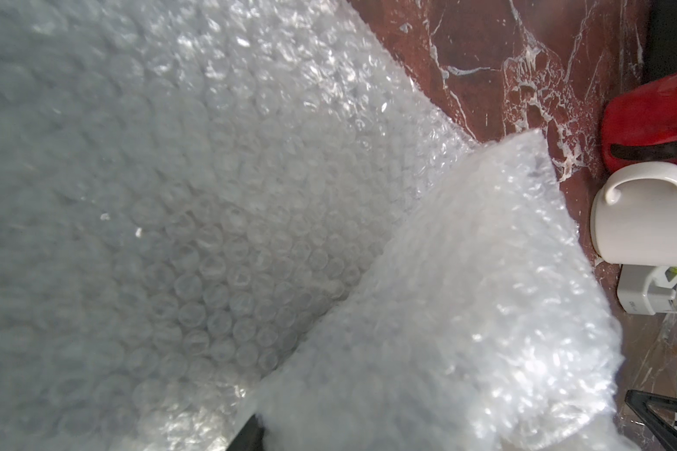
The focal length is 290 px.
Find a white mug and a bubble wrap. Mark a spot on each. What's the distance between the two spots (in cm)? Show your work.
White mug: pixel (662, 209), depth ~ 25.2 cm
Bubble wrap: pixel (185, 159), depth ~ 10.2 cm
Difference across the image ~ 33.2 cm
Depth difference = 25.2 - 10.2 = 15.0 cm
Distance = sqrt(difference across the image**2 + depth difference**2) = sqrt(33.2**2 + 15.0**2) = 36.4 cm
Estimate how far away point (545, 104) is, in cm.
25.1
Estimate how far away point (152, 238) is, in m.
0.102
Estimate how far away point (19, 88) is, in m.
0.082
